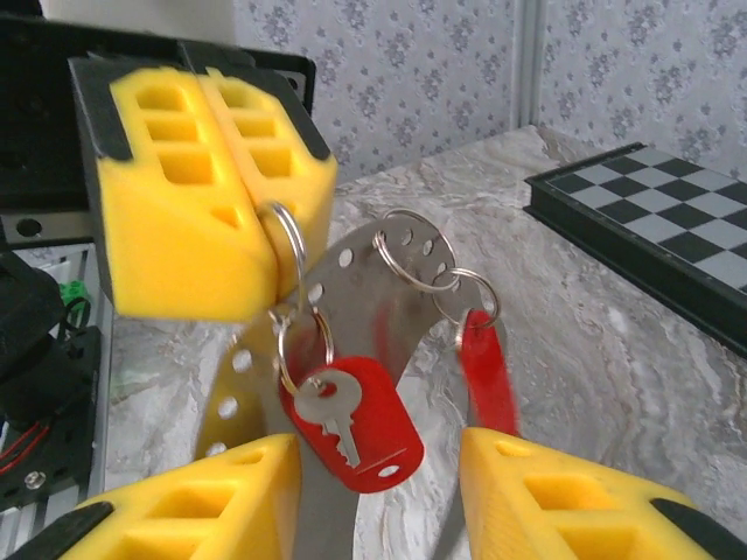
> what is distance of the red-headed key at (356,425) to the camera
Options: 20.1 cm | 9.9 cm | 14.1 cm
9.9 cm
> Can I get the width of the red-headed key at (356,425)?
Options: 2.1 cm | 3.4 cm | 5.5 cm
2.1 cm
